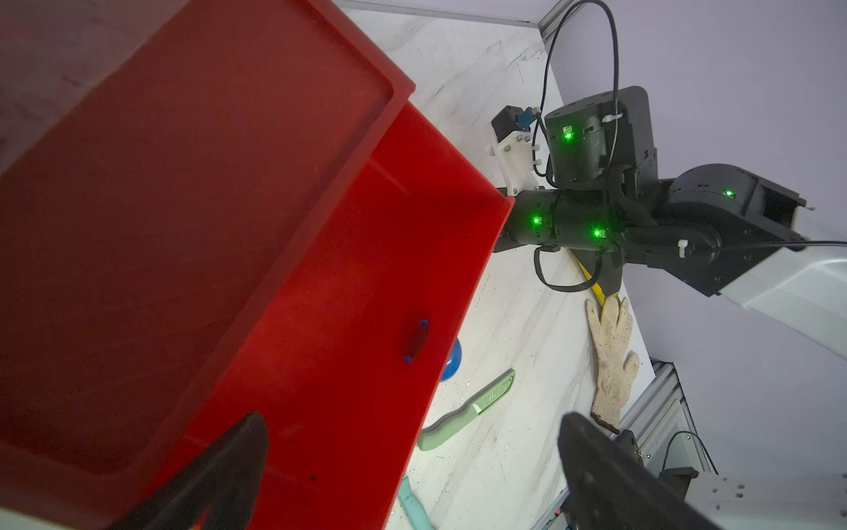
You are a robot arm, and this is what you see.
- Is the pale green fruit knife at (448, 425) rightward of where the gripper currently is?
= Yes.
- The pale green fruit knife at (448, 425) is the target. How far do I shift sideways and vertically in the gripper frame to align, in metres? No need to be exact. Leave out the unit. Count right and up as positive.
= [0.04, -0.25]
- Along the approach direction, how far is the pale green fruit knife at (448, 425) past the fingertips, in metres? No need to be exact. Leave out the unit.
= 0.18
